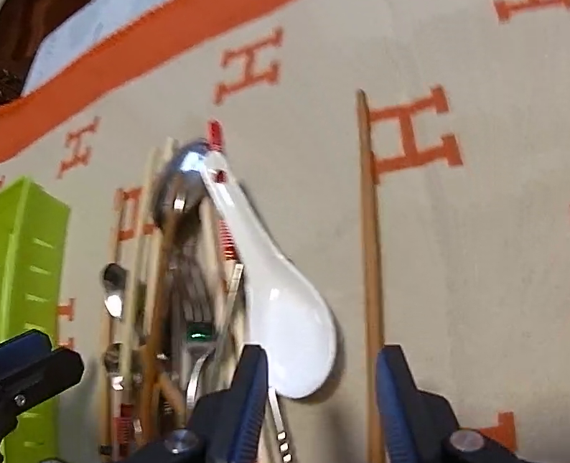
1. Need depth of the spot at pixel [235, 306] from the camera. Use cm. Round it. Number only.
21
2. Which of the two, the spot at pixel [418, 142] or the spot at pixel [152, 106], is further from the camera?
spot at pixel [152, 106]
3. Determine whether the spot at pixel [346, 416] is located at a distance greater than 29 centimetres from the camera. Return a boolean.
False
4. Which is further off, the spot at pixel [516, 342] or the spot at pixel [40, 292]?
spot at pixel [40, 292]
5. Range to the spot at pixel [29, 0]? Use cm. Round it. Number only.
63
